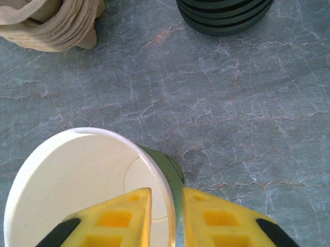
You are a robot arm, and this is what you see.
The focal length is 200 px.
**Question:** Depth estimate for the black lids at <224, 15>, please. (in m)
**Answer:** 0.152

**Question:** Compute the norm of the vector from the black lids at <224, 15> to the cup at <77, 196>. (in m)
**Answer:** 0.167

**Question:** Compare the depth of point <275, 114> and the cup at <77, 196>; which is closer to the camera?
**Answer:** cup at <77, 196>

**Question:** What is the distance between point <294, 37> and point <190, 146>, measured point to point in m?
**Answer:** 0.137

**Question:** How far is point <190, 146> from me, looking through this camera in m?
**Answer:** 0.191

